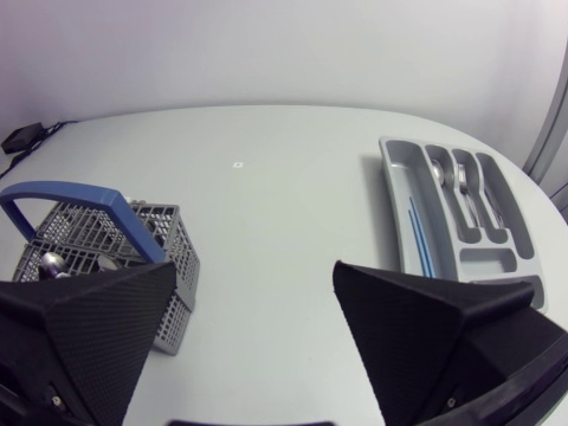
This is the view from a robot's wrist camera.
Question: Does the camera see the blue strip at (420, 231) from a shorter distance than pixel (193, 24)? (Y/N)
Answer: Y

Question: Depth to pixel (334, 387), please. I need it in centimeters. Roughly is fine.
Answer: 26 cm

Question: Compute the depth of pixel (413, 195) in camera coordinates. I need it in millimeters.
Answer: 453 mm

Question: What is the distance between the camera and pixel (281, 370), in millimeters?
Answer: 275 mm

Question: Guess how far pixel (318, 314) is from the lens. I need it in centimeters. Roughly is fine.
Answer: 32 cm

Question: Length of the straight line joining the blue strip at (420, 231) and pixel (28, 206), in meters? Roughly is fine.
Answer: 0.87 m

